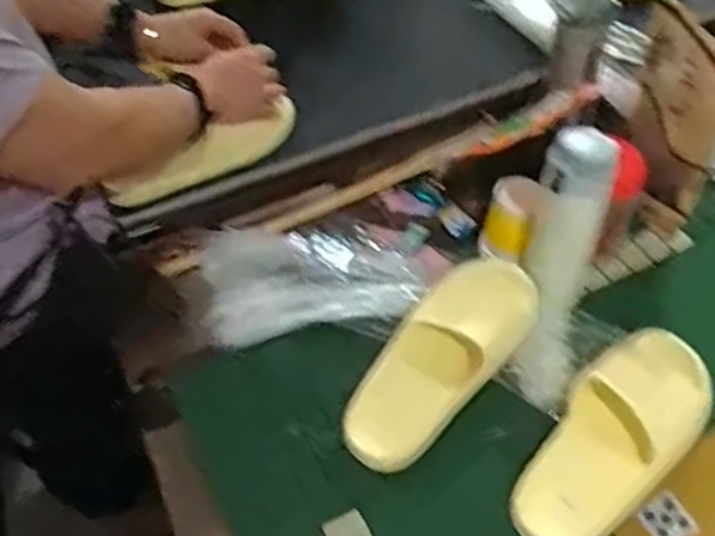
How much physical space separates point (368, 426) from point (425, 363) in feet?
0.28

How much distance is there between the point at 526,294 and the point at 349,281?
0.643 feet

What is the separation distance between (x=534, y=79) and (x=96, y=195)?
563 millimetres

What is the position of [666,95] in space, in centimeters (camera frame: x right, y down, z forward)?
(34.6, -19.4, 92.1)

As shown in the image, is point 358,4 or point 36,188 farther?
point 358,4

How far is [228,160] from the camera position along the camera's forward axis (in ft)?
3.01

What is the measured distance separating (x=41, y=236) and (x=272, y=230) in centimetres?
30.6

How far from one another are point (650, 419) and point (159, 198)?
559 millimetres

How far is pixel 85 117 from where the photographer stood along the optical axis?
64.7 cm

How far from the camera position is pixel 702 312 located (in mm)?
963

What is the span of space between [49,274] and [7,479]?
0.26m

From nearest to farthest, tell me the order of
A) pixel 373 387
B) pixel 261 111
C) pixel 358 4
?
pixel 373 387 → pixel 261 111 → pixel 358 4

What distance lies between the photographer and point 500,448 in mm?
789

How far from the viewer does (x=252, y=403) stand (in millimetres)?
826

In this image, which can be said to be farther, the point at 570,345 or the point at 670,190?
the point at 670,190

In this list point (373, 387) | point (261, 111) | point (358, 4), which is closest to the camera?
point (373, 387)

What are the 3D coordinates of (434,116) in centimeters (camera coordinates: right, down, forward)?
(9.4, -18.7, 99.6)

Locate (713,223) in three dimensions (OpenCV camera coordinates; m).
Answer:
(0.422, -0.053, 0.976)

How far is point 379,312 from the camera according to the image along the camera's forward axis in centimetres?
90.5

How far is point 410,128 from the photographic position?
99.4 cm

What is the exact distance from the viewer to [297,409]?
827mm

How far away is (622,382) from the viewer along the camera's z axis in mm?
770

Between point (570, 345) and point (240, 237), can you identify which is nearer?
point (570, 345)
